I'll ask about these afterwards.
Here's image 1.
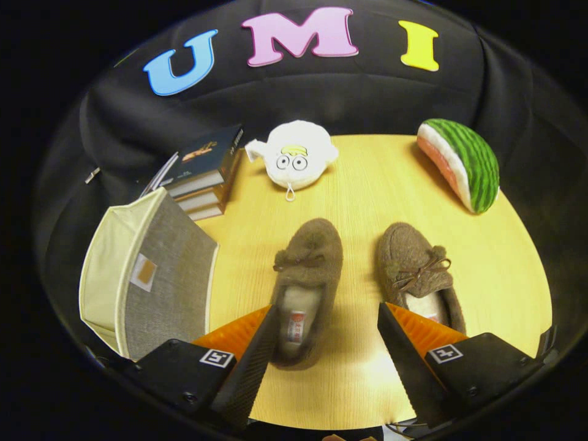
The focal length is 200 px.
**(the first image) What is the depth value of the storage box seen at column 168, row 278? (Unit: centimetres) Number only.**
21.5

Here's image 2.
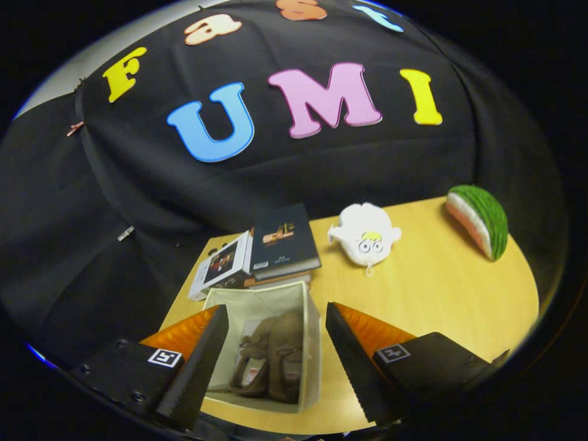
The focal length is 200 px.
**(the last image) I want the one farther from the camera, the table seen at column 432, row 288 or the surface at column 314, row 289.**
surface at column 314, row 289

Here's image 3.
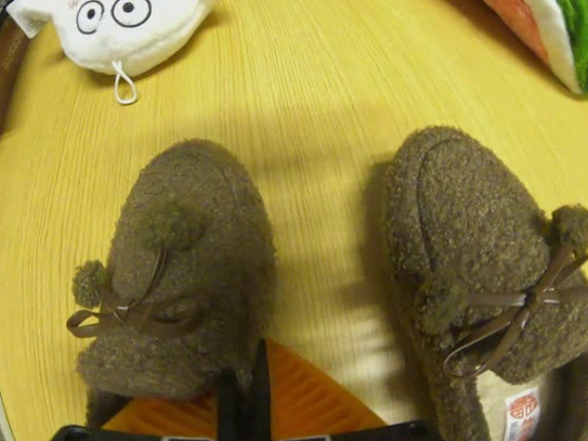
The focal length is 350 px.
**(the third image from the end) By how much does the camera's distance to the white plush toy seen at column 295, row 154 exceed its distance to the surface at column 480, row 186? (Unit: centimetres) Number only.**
14.8

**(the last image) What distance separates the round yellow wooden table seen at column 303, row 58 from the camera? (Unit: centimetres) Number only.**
25.4

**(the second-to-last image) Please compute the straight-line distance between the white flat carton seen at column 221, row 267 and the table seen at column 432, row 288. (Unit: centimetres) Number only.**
56.6

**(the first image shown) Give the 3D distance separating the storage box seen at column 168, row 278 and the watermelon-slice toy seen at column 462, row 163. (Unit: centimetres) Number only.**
49.2

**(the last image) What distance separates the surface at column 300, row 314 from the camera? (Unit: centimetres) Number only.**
18.2

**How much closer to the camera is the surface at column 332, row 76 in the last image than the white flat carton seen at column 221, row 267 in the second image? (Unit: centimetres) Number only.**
28.8

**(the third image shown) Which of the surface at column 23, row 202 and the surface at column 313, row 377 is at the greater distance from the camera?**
surface at column 23, row 202

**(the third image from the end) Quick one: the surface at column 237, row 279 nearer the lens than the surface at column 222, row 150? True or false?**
true

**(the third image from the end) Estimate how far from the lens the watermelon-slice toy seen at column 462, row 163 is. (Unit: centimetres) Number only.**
23.8

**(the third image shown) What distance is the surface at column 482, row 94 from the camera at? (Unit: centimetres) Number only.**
23.3

